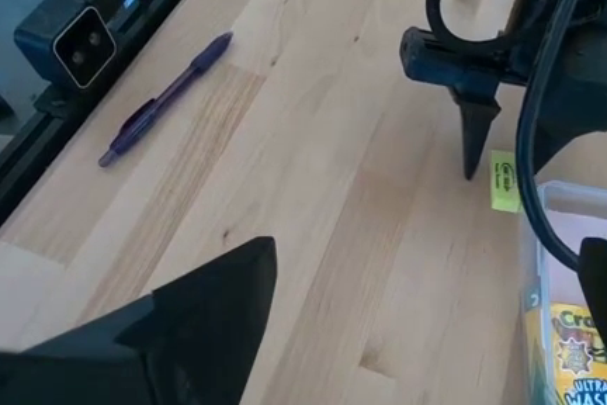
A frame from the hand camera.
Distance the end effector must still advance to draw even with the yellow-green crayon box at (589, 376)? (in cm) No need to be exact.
Estimated 12 cm.
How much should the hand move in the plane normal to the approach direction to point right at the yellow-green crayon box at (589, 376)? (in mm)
Go 118 mm to the right and 142 mm down.
